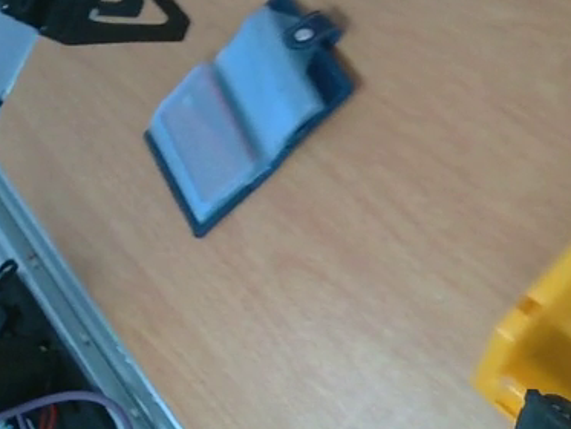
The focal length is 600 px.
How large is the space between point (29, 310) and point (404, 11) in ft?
1.312

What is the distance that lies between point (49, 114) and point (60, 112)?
1.6cm

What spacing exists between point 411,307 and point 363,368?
48 mm

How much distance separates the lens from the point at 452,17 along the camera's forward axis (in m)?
0.361

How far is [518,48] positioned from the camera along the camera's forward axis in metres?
0.339

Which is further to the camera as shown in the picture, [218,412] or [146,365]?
[146,365]

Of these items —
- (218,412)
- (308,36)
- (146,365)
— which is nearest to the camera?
(308,36)

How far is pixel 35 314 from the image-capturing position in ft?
1.720

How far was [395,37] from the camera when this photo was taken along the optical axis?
378 millimetres

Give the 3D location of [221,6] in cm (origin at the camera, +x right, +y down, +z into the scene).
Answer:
(-4.9, -15.8, 45.6)

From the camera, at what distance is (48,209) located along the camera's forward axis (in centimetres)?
54.2

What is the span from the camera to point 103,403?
0.463 metres

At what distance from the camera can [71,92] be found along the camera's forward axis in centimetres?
54.1

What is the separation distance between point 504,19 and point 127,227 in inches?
12.30

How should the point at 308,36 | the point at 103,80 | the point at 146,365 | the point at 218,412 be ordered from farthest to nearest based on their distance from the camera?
1. the point at 103,80
2. the point at 146,365
3. the point at 218,412
4. the point at 308,36

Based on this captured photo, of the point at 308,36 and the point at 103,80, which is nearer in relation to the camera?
the point at 308,36

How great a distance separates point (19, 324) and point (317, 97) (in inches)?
13.71

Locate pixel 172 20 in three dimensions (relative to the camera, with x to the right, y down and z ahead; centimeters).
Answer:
(-6.7, -11.4, 35.2)

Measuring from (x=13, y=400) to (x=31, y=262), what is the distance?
5.37 inches

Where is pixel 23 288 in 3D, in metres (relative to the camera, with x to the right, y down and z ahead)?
(-0.240, 0.068, 0.537)

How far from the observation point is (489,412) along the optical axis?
0.329 meters

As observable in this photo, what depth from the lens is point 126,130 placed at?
49.7 centimetres

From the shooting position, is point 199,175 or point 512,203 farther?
point 199,175
